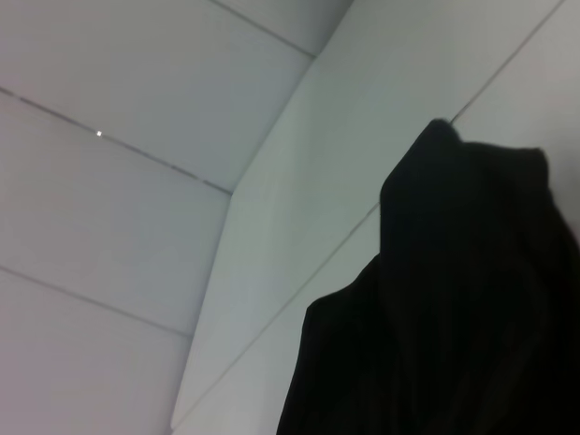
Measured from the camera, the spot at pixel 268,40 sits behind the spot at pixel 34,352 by 148 mm.
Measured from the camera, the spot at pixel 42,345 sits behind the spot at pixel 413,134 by 423 mm.
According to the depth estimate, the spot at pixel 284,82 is 1128 mm from the camera.
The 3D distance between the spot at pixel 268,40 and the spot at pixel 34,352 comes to 678 mm.
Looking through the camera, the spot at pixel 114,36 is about 1091 mm away.
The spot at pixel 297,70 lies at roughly 1108 mm from the camera.
